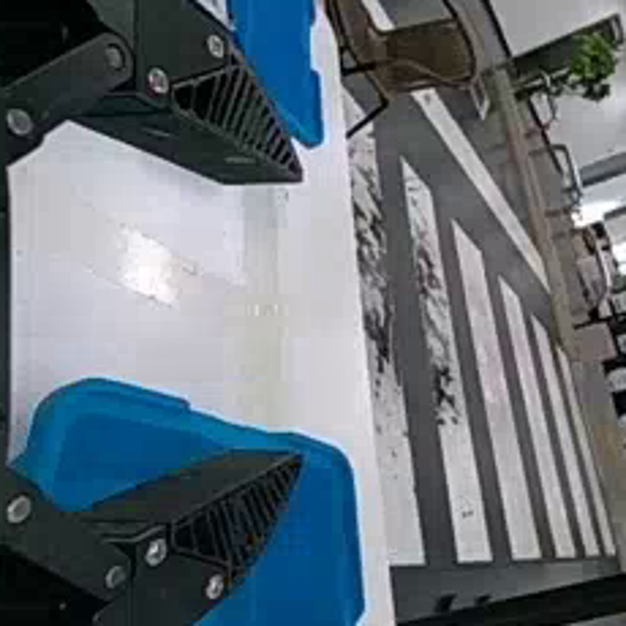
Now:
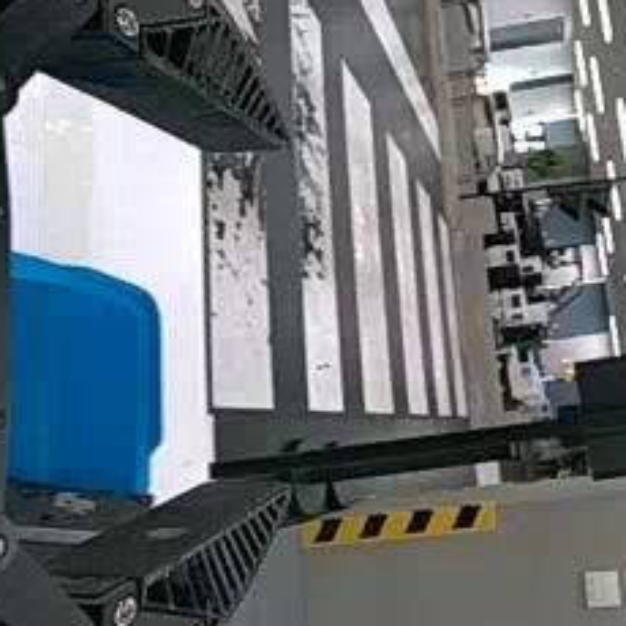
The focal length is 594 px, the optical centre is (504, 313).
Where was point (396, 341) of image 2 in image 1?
[533, 479]
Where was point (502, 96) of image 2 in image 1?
[599, 226]
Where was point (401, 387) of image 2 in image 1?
[545, 529]
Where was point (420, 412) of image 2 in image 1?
[567, 554]
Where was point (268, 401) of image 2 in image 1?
[419, 556]
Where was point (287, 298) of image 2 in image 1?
[426, 446]
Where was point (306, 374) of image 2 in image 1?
[452, 523]
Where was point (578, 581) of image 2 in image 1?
out of view
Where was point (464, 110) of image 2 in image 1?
[565, 244]
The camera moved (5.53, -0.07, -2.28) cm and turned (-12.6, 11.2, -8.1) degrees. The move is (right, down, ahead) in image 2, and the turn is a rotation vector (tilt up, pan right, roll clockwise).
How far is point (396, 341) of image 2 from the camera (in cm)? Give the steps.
Match in image 1: (533, 479)
Lens distortion: small
Without the rotation = (533, 479) rotated by (12.6, -11.2, 8.1) degrees = (403, 340)
Parallax in x = 403 − 396 = 7 px, too small to triangulate
Depth by eye ≈ 411.4 cm
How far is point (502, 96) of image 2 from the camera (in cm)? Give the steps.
Match in image 1: (599, 226)
Lens distortion: small
Without the rotation = (599, 226) rotated by (12.6, -11.2, 8.1) degrees = (505, 95)
Parallax in x = 505 − 502 = 3 px, too small to triangulate
Depth by eye ≈ 878.3 cm
